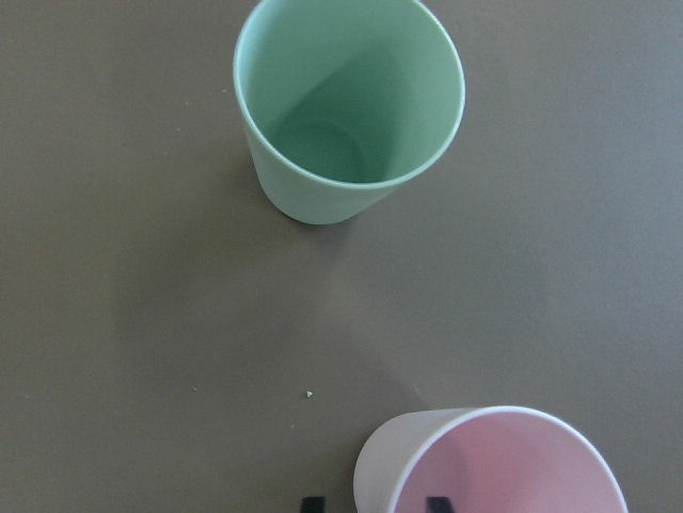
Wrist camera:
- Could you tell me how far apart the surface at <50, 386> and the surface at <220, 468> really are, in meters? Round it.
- Around 0.07 meters, point to point.
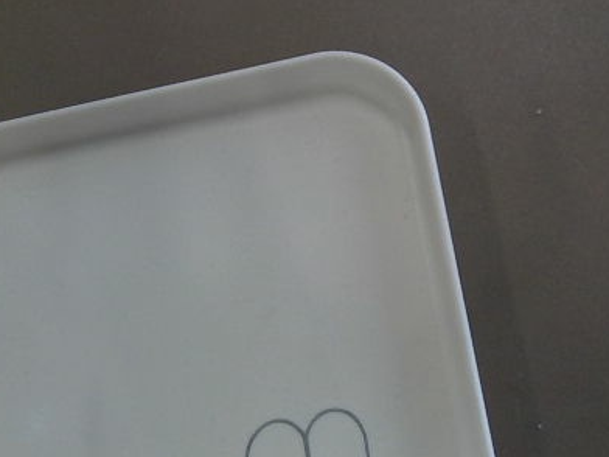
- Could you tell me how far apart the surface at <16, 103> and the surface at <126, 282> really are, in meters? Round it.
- Around 0.09 meters, point to point.
